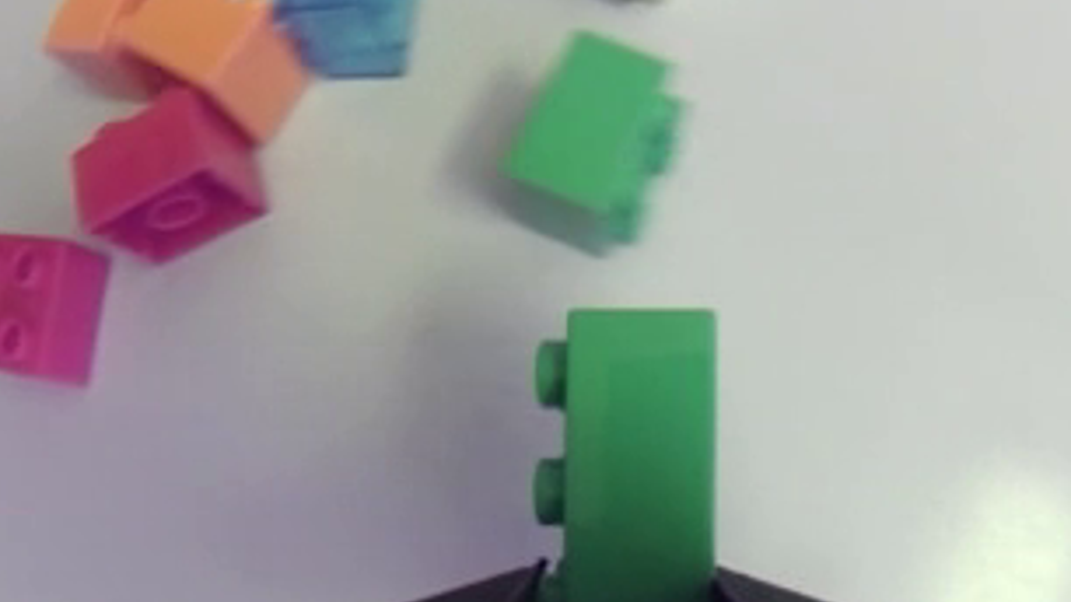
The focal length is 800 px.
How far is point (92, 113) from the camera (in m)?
0.159
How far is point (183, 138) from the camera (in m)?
0.127
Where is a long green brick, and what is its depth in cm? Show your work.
Pixel: (638, 453)
Edge pixels: (565, 549), (715, 549)
Span in the image = 715 - 565 = 150 px
Actual span ~ 1.9 cm
Distance = focal length * actual span / span in the image = 800 * 1.9 / 150 = 10.1 cm
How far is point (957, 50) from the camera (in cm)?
16.6
